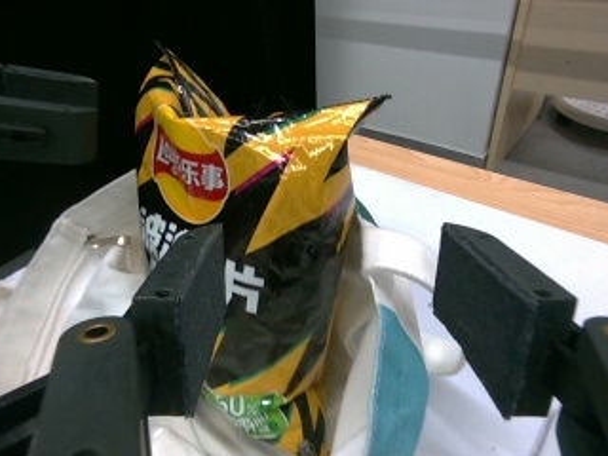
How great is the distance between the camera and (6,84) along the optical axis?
0.576ft

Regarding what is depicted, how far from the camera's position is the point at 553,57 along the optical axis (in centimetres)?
119.6

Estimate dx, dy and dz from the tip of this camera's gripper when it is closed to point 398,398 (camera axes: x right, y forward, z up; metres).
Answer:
(0.029, 0.043, -0.057)

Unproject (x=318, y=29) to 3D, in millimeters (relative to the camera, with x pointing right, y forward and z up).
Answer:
(54, 1571, 758)

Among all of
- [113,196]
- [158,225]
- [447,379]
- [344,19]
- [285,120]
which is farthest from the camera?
[344,19]

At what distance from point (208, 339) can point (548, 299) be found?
0.066m

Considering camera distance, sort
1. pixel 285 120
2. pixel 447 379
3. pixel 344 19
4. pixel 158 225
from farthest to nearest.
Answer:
pixel 344 19 > pixel 447 379 > pixel 158 225 > pixel 285 120

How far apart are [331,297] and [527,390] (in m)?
0.127

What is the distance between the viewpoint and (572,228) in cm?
39.0

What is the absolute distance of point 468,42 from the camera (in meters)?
1.290

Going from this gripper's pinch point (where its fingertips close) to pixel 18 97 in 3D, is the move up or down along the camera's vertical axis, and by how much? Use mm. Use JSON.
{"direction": "up", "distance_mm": 64}

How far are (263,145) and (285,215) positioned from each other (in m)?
0.029

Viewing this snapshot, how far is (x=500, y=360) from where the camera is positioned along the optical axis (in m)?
0.080

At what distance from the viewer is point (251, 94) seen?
59.56 inches

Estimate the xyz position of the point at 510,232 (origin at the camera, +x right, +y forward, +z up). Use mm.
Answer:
(184, 370, -4)

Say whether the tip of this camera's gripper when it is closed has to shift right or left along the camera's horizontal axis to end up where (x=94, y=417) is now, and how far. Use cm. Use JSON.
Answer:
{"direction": "left", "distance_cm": 3.3}

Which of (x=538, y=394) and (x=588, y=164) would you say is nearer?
(x=538, y=394)

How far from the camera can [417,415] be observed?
164 mm

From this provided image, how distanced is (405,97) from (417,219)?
4.082ft

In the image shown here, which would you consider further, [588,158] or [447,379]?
[588,158]

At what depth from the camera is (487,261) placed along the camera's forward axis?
86 mm

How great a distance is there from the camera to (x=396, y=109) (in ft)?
5.133

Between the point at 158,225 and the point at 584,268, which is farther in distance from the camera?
the point at 584,268

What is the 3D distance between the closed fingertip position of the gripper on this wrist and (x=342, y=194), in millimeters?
64

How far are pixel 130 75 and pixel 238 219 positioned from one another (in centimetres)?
123.1

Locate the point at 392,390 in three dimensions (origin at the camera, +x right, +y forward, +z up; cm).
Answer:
(3.3, 15.4, -6.0)

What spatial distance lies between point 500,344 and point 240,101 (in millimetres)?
1521
